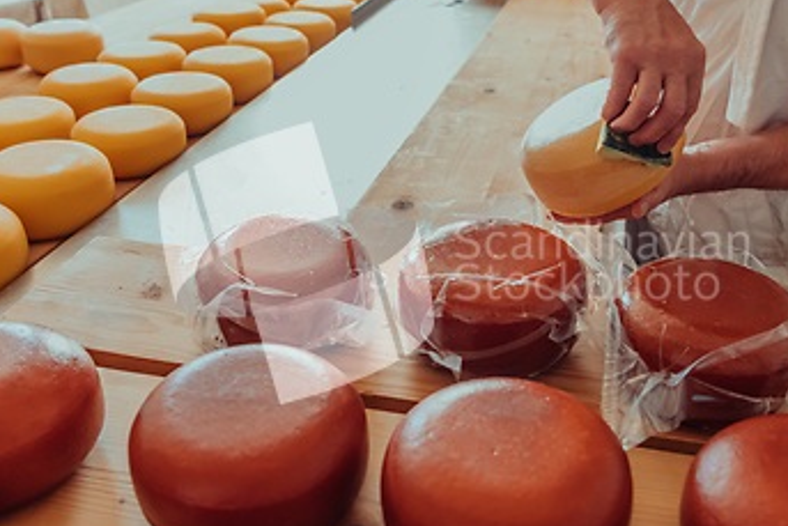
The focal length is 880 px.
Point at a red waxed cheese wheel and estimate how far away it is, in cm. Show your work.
Position in the image: (506, 494)
Endpoints: (384, 465), (628, 524)
Span in pixels = sqrt((628 - 384)^2 + (524 - 465)^2) = 251 px
True span ≈ 14.9 cm
Depth = focal length * true span / span in pixels = 880 * 14.9 / 251 = 52.2 cm
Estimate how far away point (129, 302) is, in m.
0.812
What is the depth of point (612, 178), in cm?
74.3
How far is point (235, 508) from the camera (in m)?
0.531
